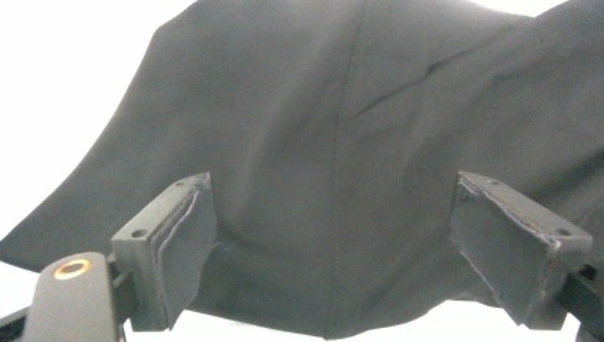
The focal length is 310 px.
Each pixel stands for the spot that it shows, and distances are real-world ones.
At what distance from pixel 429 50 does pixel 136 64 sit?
0.18m

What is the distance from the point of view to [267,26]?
200 millimetres

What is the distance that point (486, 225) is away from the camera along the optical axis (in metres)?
0.08

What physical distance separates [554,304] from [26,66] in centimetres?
24.0

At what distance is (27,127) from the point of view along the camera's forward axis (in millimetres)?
148

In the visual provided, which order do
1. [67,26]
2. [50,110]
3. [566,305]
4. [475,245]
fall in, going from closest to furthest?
[566,305] → [475,245] → [50,110] → [67,26]

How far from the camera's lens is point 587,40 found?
0.732 feet

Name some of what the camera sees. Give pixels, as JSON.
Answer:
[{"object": "dark cloth", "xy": [335, 177]}]

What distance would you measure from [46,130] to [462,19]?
0.865 feet

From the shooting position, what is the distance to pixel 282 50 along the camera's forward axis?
197 millimetres

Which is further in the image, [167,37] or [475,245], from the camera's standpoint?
[167,37]

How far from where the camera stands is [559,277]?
0.211ft

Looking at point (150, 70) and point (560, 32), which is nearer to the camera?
point (150, 70)

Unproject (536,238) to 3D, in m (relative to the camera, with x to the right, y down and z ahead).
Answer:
(0.051, 0.015, 0.066)

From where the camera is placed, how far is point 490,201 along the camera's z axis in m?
0.08

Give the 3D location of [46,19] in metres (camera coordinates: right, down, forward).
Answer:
(-0.150, -0.089, 0.180)

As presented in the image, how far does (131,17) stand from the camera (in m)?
0.19

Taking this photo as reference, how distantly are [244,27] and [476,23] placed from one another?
0.16 m
